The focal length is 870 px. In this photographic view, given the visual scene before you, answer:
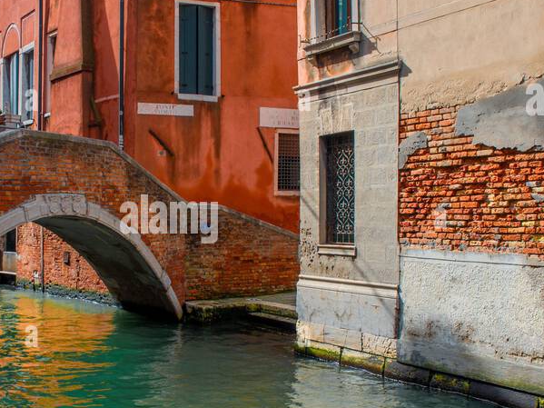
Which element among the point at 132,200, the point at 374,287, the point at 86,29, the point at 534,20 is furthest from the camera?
the point at 86,29

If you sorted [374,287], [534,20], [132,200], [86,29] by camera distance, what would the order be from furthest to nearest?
[86,29] > [132,200] > [374,287] > [534,20]

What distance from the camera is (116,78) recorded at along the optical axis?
14596 mm

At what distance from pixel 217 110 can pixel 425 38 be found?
21.8ft

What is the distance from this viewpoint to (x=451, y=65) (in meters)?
8.55

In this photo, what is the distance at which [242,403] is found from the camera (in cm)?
854

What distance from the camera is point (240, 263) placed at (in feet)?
47.6

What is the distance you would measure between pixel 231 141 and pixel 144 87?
1.80m

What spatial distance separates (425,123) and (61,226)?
21.2 feet

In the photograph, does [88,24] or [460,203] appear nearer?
[460,203]

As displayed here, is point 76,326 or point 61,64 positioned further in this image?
point 61,64

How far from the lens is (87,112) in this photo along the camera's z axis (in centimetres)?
1512

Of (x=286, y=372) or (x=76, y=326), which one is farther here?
(x=76, y=326)

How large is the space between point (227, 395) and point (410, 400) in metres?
1.83

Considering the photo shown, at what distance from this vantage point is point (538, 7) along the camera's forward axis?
302 inches

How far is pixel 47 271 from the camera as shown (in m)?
17.2

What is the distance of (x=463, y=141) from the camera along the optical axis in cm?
843

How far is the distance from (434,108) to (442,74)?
33 cm

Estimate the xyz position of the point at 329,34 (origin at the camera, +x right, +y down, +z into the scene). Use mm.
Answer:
(645, -1971, 10488)

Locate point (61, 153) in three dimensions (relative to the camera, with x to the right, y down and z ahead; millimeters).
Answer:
(-2867, -698, 11713)

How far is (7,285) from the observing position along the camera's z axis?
1897 cm

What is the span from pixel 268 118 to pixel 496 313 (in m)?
8.37

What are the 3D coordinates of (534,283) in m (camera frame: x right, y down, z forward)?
(2.19, 0.68, 7.63)
